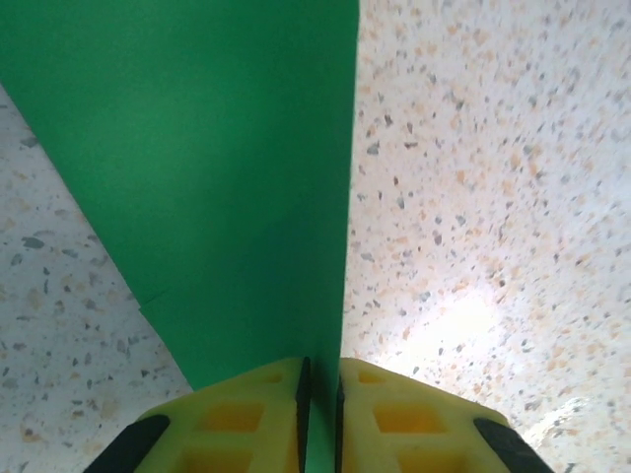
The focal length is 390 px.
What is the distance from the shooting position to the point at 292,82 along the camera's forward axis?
0.360ft

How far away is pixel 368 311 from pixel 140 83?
0.09m

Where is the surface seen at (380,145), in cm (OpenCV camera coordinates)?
(2.0, -2.8, 11.6)

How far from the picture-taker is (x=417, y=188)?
11.9cm

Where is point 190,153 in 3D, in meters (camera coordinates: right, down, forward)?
(-0.034, -0.023, 0.104)

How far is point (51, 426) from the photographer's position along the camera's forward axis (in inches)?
4.08

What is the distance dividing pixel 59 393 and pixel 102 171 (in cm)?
6.2

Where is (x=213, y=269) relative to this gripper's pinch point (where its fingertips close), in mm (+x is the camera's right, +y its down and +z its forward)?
(-30, -25, 14)

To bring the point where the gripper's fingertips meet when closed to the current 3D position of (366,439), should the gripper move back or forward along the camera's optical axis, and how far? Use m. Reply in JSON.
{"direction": "back", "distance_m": 0.036}

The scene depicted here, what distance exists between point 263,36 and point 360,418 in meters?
0.10

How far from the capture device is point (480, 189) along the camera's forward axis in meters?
0.12

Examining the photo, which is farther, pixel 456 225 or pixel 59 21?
pixel 456 225

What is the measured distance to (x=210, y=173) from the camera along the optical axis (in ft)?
0.35

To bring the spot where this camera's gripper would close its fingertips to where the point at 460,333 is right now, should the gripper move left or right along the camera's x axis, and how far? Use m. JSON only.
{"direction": "right", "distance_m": 0.046}

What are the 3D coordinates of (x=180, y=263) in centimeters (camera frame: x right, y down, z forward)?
(-3.7, 0.8, 10.5)

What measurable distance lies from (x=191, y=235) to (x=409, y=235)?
6.5cm

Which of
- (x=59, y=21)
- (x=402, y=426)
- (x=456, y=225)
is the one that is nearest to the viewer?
(x=402, y=426)

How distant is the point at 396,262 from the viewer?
0.390ft

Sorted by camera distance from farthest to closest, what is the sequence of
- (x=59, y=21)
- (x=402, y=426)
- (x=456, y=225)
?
1. (x=456, y=225)
2. (x=59, y=21)
3. (x=402, y=426)

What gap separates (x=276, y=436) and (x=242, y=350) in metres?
0.05

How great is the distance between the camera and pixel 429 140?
119mm

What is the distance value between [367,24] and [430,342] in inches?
3.94

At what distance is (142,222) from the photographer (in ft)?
0.34

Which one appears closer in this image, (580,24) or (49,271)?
(49,271)

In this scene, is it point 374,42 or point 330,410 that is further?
point 374,42

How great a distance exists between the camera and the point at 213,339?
108mm

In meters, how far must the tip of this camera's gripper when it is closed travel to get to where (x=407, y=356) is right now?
0.04
